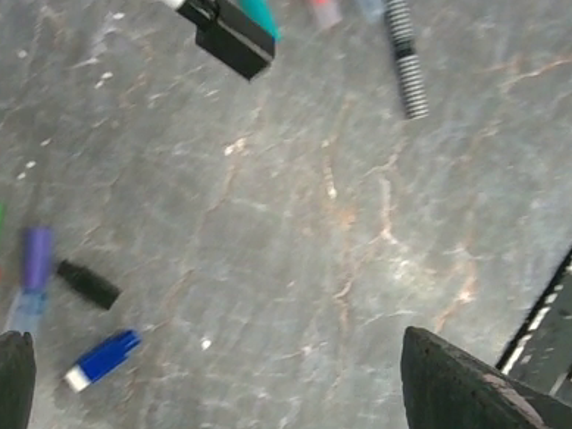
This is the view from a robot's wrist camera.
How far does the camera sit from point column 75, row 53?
324 mm.
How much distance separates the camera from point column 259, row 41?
197 mm.
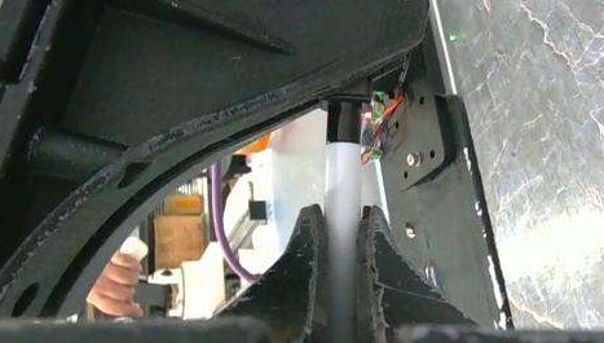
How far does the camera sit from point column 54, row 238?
112 mm.
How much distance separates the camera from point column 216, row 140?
131 mm.
